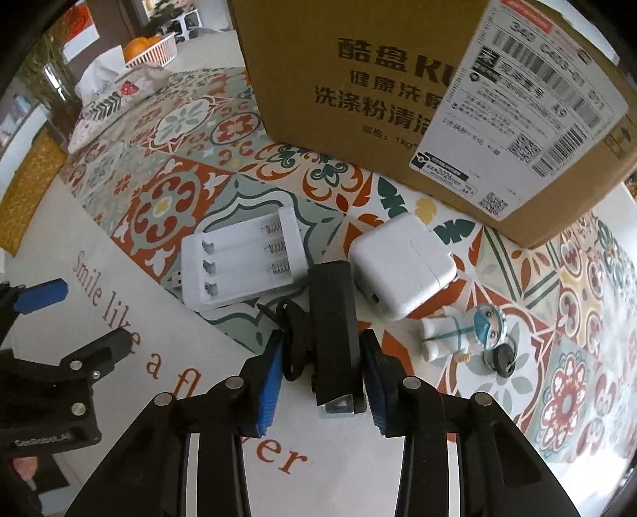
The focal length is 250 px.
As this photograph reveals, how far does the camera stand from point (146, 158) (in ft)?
0.633

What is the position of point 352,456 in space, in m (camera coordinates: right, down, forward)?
(0.016, 0.099, 0.106)

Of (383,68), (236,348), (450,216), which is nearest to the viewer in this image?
(383,68)

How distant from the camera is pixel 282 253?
0.137m

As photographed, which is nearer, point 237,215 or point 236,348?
point 236,348

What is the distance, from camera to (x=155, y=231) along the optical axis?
0.521 feet

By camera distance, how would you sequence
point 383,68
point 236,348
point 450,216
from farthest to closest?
point 450,216, point 236,348, point 383,68

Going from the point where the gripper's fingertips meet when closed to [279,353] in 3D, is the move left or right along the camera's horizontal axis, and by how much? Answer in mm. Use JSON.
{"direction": "left", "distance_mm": 20}

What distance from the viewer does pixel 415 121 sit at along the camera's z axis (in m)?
0.106

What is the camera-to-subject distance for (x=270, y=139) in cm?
18.3

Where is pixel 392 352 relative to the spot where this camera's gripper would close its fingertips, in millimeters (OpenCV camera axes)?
(37, 6, -4)

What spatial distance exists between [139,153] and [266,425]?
0.299m

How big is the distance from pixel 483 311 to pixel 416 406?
7.1 centimetres

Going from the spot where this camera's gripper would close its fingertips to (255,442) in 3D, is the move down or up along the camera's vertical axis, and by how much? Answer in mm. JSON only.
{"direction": "down", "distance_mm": 58}

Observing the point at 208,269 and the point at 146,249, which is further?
the point at 146,249

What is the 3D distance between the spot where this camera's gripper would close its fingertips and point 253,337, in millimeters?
40

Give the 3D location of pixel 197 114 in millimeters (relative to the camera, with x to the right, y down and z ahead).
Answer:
(-143, -183, 211)

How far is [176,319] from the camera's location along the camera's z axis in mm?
136

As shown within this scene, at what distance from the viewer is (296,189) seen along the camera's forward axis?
163 mm

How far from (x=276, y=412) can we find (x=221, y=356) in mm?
44

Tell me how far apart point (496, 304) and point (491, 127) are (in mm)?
107

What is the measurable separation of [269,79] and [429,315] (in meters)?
0.174

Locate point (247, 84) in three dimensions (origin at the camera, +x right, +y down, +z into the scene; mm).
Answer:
(-93, -237, 228)

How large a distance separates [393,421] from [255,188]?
163 mm

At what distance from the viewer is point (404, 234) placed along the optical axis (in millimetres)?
116

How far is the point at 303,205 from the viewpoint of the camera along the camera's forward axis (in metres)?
0.158

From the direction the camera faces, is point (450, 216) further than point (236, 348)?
Yes
